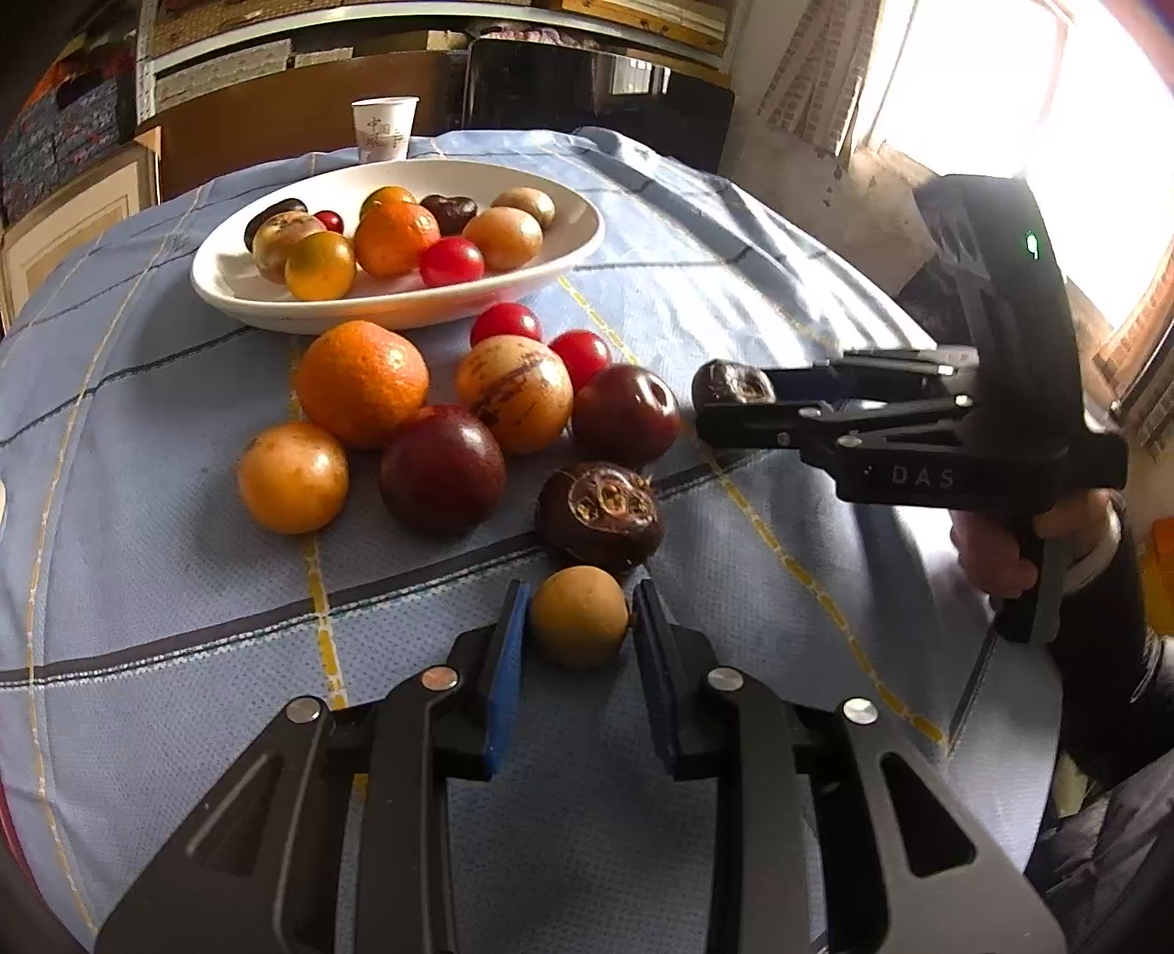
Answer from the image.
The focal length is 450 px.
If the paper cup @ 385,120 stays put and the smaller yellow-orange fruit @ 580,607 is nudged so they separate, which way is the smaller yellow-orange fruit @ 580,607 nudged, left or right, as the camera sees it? right
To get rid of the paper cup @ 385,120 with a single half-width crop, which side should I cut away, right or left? left
